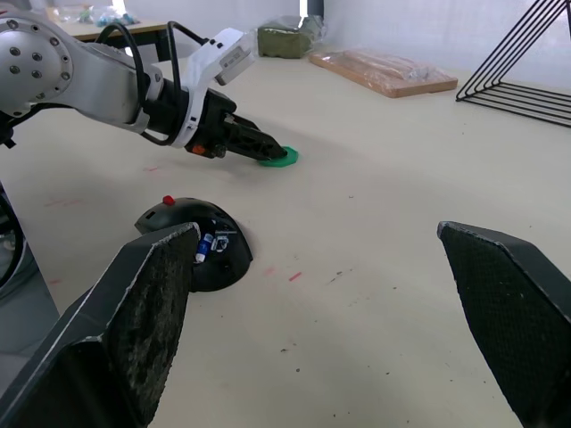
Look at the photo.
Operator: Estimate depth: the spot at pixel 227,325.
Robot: 21.2 centimetres
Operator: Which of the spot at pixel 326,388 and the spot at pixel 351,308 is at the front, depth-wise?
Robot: The spot at pixel 326,388
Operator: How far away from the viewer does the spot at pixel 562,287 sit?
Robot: 6.3 centimetres
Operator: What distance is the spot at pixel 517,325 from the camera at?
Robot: 6.8 centimetres
